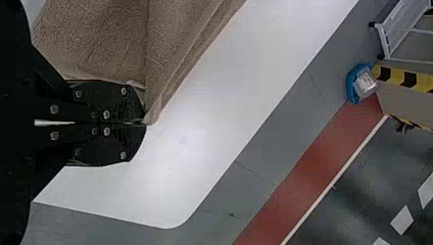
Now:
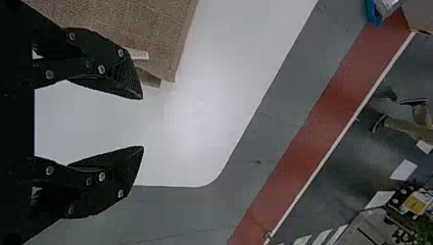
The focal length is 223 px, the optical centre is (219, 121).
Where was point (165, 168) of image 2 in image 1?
[135, 203]
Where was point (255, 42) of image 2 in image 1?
[237, 104]
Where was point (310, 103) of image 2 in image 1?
[290, 164]
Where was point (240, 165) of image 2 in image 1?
[212, 217]
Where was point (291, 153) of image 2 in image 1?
[266, 212]
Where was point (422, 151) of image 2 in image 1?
[395, 231]
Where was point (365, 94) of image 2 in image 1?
[342, 164]
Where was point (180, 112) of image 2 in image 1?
[160, 152]
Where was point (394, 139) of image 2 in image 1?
[369, 214]
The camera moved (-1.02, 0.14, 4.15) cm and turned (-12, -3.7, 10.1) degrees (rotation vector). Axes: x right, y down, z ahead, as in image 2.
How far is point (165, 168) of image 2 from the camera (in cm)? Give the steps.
Same point in image 1: (135, 203)
Lens distortion: small
With the camera's turn undone = (135, 203) rotated by (12, 3.7, -10.1) degrees = (166, 163)
Parallax in y = 163 - 168 = -5 px, too small to triangulate
Estimated depth ≈ 35.3 cm
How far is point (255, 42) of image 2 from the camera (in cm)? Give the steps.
Same point in image 1: (237, 104)
Lens distortion: small
With the camera's turn undone = (237, 104) rotated by (12, 3.7, -10.1) degrees = (245, 51)
Parallax in x = 245 - 255 = -10 px
Pixels from centre = 245 - 219 = 26 px
Depth = (focal length × move right - pixels from centre × move ahead) / parallax = (223 × (-1.02) - 26 × 4.15) / (-10) = (-227.46 - 107.9) / (-10) = -335.36 / (-10) = 33.5 cm
